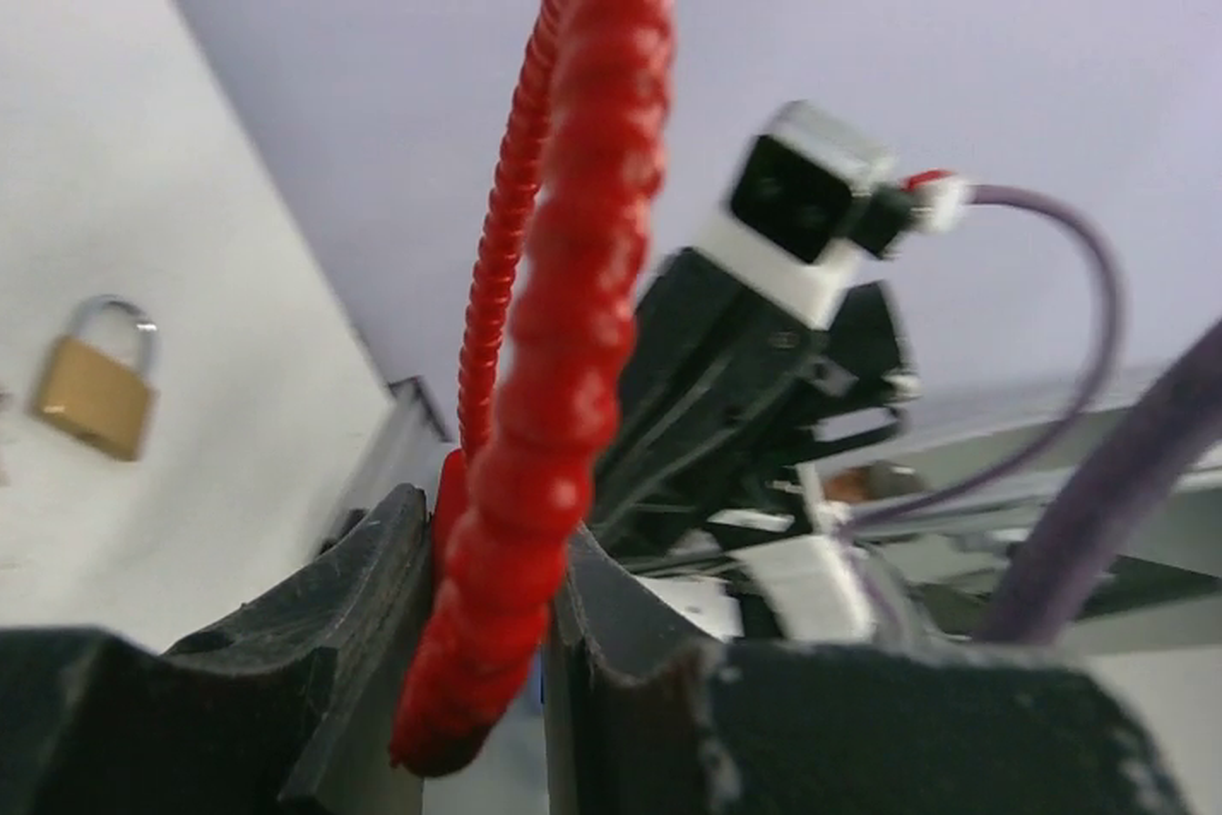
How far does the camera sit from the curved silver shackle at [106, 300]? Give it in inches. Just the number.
18.2
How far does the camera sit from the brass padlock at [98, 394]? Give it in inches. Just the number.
16.6
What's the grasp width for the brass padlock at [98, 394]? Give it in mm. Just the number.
60
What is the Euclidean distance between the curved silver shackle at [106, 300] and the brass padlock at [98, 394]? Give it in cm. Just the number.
7.4
